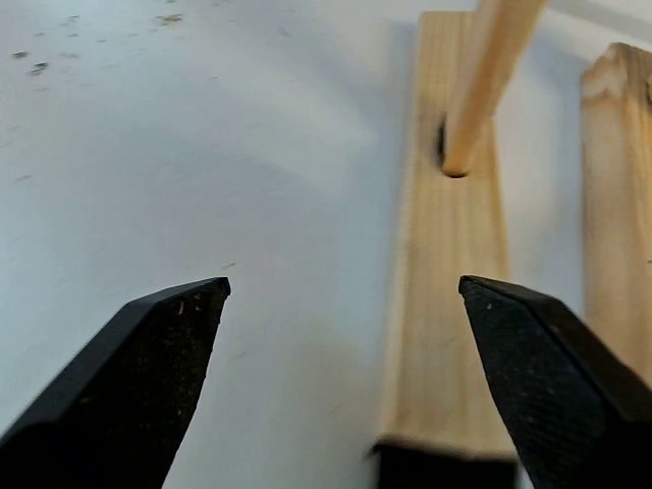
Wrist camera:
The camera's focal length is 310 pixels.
Assess if the spot at (602,186) is at a larger distance from the camera than the spot at (423,324).
Options: Yes | No
Answer: Yes
From where the camera stands, is the spot at (431,49) or the spot at (415,264) closer?
Options: the spot at (415,264) | the spot at (431,49)
Answer: the spot at (415,264)
Measure the straight-line distance from the spot at (423,324) to the spot at (614,199).
Options: 0.20 metres | 0.05 metres | 0.10 metres | 0.03 metres
Answer: 0.10 metres
which one closer to camera, the spot at (221,329) or the spot at (614,199)?
Options: the spot at (221,329) | the spot at (614,199)
Answer: the spot at (221,329)
Please tell me the depth of the spot at (452,265) as seen from the camera.
Options: 0.02 metres | 0.03 metres | 0.12 metres | 0.06 metres
Answer: 0.12 metres
Find the distance between the spot at (602,186) and the spot at (452,265).
Options: 0.14 metres | 0.08 metres
Answer: 0.08 metres
